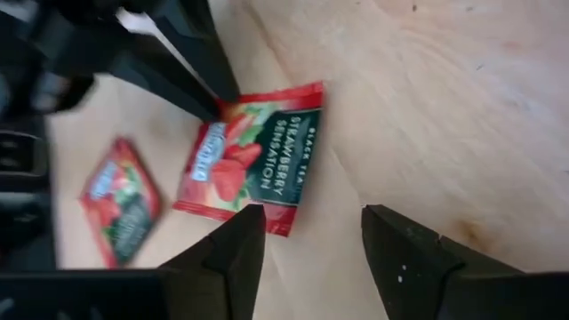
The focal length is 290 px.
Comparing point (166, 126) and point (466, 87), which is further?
point (166, 126)

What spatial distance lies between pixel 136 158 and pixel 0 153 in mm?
139

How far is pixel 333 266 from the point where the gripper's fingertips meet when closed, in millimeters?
23

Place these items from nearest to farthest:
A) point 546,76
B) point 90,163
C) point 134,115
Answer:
point 546,76, point 134,115, point 90,163

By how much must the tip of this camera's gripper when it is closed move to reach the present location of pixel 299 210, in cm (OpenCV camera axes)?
(-0.5, 0.2, 1.3)

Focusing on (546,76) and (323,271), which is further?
(323,271)

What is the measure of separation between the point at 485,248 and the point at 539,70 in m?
0.06

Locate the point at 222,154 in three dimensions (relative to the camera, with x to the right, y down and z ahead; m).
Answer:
(-0.032, -0.004, 0.146)

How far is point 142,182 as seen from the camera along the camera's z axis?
0.18m

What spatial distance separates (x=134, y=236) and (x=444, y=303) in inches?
6.57

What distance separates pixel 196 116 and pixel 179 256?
10.0 centimetres

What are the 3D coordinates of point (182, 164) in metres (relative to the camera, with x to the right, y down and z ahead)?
(-0.059, 0.001, 0.165)

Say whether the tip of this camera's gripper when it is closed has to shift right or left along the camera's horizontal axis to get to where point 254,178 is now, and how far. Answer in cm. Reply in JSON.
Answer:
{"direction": "left", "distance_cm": 2.5}

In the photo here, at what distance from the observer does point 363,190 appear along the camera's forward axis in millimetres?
110

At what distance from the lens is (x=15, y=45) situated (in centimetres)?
12.9

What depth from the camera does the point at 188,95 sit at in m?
0.15

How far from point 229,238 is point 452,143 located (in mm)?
78

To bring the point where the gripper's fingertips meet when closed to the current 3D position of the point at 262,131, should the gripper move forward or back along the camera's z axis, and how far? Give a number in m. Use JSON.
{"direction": "forward", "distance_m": 0.026}

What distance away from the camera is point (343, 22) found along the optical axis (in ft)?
0.41

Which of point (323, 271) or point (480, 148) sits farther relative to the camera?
point (323, 271)

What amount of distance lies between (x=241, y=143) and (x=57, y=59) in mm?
89

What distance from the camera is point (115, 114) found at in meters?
0.21

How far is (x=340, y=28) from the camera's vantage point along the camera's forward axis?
0.12 meters

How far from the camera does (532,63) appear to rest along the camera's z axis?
8.8 centimetres

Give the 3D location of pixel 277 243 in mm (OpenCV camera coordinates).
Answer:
(-4, 35, 126)

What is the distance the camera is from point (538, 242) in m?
0.08

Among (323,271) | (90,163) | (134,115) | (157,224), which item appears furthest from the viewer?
(90,163)
